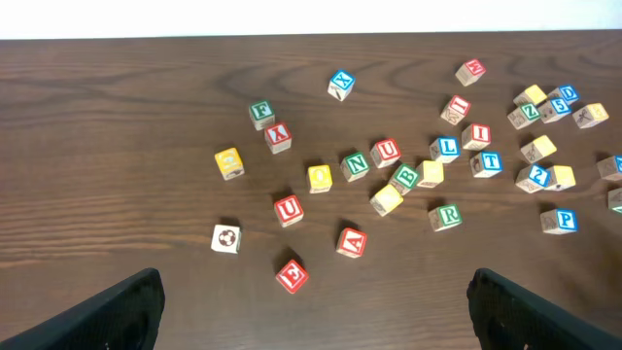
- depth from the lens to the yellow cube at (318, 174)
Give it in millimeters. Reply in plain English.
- 438 mm from the camera.
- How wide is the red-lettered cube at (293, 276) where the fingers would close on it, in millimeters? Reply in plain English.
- Looks like 31 mm.
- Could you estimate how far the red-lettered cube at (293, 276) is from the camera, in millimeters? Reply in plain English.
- Looks like 387 mm.
